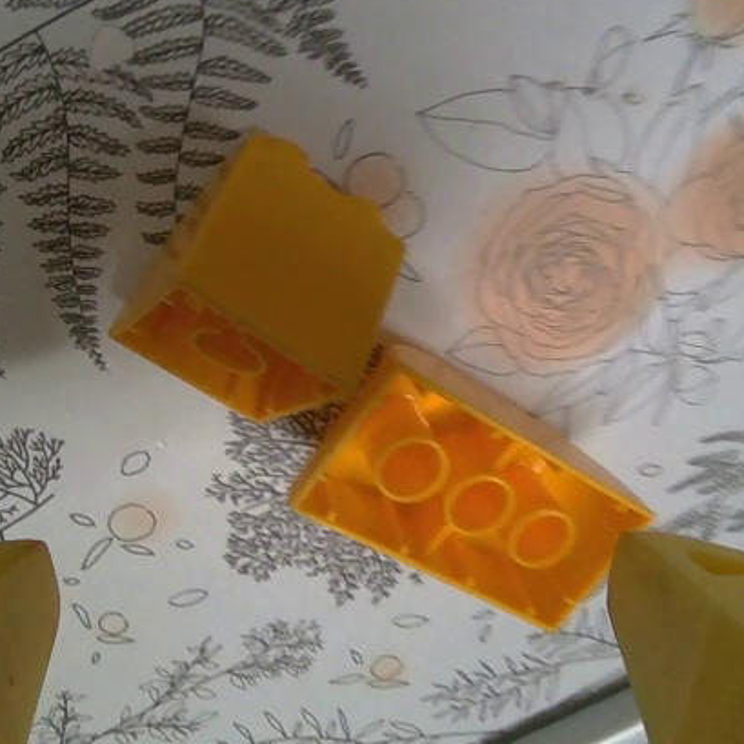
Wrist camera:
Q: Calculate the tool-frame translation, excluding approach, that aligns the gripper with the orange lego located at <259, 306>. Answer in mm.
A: left: 10 mm / up: 29 mm
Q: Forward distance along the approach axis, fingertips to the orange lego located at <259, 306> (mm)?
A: 19 mm
